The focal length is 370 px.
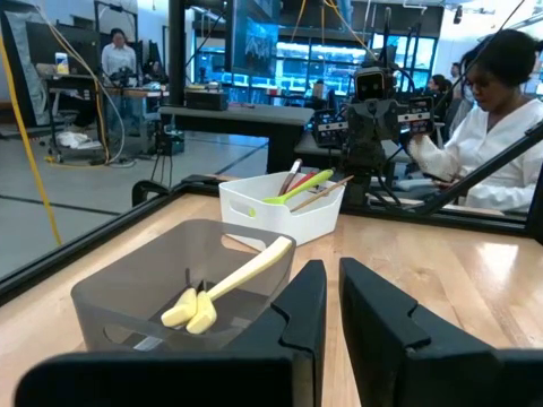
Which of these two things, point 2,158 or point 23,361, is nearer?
point 23,361

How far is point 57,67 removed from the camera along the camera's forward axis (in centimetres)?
377.3

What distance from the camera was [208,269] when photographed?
47.1cm

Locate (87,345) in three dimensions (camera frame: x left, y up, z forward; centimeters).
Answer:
(14.2, -11.0, 29.1)

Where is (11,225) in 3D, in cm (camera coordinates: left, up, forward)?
(178.9, -15.3, 263.1)

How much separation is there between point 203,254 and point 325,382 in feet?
0.744

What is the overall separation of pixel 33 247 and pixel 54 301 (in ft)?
7.597

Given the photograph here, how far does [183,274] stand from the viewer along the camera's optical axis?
0.466 metres

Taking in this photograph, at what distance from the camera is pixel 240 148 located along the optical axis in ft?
15.727

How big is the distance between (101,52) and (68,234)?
229.7cm

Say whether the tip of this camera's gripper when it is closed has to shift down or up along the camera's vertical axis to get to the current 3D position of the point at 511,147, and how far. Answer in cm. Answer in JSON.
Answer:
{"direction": "up", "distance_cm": 12.4}

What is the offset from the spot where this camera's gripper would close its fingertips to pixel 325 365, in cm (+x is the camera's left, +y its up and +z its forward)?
(-3.3, -12.9, 22.4)

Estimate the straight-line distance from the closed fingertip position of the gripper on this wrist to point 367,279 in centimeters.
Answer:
2.3

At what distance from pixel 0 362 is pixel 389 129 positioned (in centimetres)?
52.6

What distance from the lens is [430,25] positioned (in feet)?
13.572

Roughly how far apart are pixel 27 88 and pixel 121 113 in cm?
90.3

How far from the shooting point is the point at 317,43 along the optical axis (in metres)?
3.877

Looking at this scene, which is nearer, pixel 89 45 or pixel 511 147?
pixel 511 147

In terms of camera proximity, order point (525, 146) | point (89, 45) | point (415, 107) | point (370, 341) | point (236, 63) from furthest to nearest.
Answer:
point (89, 45) > point (236, 63) > point (525, 146) > point (415, 107) > point (370, 341)

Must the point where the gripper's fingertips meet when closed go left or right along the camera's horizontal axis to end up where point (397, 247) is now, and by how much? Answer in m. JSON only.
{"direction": "right", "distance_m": 0.196}

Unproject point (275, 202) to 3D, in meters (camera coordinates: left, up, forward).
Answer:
(-0.008, 0.001, 0.596)

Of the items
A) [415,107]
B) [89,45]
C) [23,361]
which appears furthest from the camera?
[89,45]

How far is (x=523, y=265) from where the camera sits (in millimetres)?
563

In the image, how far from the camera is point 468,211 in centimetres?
74.4

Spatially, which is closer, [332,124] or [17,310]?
[17,310]

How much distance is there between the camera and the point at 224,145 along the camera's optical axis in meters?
4.931

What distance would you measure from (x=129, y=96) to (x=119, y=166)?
2.618 feet
